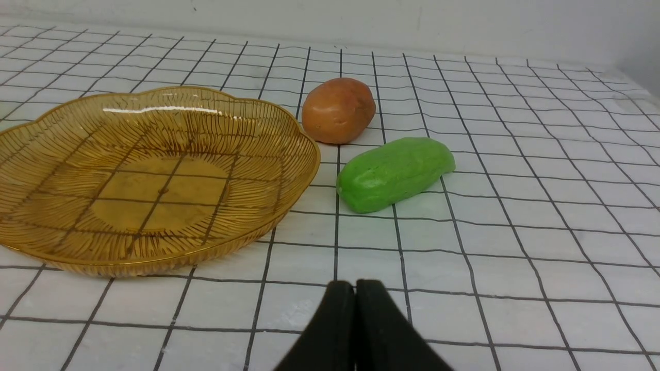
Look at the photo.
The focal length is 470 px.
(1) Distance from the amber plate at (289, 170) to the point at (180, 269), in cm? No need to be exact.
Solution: About 13cm
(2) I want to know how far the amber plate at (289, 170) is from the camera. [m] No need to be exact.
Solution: About 0.41m
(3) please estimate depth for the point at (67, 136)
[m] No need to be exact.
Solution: About 0.42m
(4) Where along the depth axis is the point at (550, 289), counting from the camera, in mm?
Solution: About 332mm
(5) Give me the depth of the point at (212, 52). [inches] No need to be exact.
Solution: About 26in
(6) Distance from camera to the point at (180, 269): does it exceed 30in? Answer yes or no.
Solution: No
